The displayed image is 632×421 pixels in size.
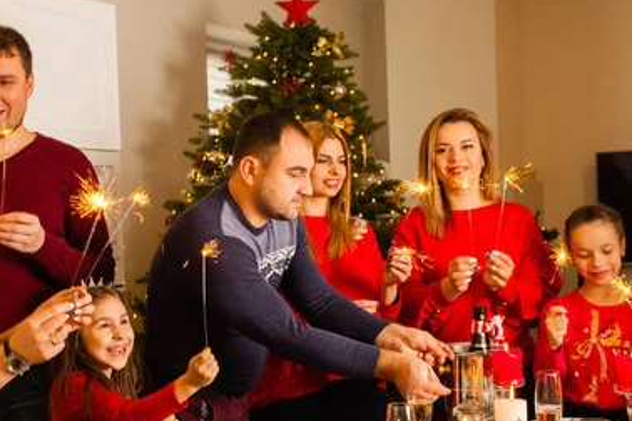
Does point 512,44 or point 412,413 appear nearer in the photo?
point 412,413

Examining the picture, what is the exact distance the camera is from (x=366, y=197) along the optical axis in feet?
16.0

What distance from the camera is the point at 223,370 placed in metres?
2.47

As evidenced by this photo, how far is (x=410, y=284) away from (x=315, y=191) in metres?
0.47

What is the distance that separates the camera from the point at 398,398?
350 cm

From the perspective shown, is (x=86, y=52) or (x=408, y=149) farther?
(x=408, y=149)

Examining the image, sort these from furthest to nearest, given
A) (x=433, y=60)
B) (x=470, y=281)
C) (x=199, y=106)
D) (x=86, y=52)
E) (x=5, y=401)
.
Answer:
(x=433, y=60)
(x=199, y=106)
(x=86, y=52)
(x=470, y=281)
(x=5, y=401)

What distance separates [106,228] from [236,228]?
0.72 meters

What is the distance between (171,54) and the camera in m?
5.37

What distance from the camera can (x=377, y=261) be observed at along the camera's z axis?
3.42 meters

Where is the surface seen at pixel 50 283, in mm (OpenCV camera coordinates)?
(-783, 215, 2742)

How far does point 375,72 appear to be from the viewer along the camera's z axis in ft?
25.0

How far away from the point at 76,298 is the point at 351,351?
891 mm

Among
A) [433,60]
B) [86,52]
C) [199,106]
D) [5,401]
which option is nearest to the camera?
[5,401]

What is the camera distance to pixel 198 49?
5602mm

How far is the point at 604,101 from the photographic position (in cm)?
693

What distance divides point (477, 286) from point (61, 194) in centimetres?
139

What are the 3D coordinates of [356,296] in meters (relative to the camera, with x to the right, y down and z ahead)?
(0.14, 0.31, 3.32)

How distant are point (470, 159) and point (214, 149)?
6.10ft

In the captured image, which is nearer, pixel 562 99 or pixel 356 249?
pixel 356 249

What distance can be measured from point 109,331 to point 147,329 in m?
0.20

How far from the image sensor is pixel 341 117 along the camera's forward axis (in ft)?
15.7

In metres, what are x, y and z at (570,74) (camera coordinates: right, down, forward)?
(1.88, -1.00, 7.03)
